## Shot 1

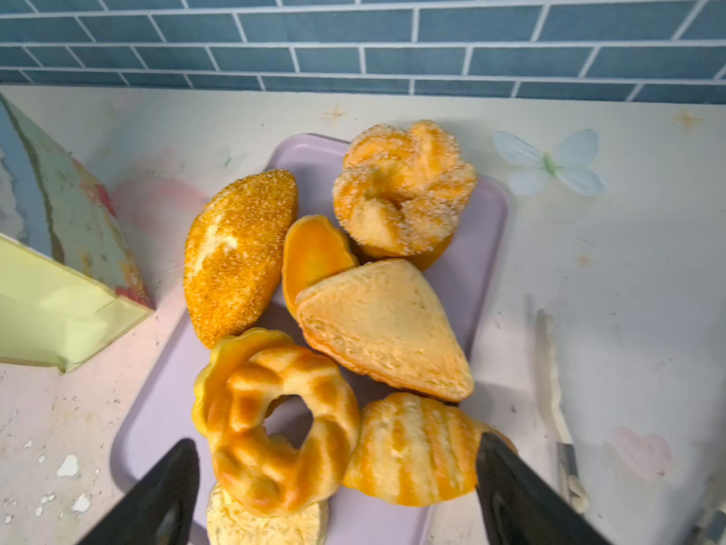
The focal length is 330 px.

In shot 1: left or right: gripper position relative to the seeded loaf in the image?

Right

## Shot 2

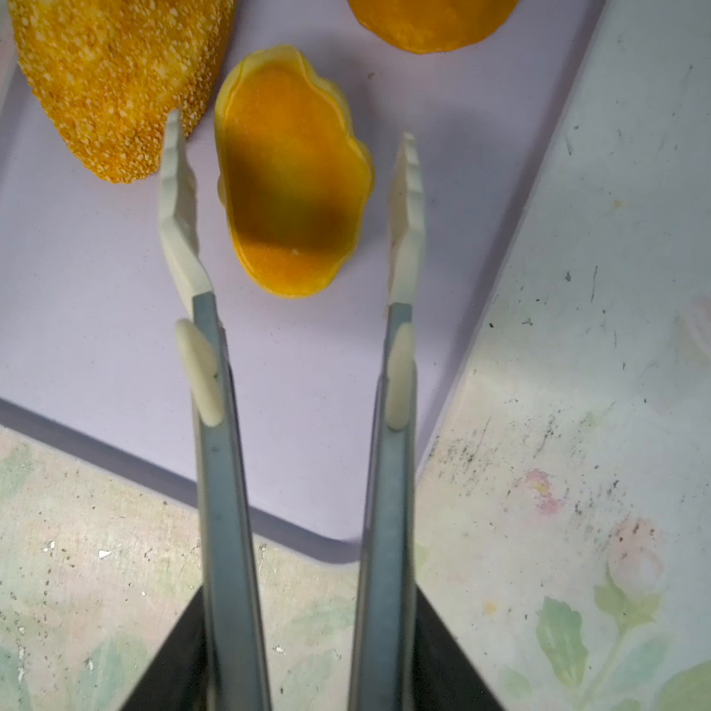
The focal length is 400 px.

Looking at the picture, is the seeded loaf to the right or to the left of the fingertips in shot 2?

Left

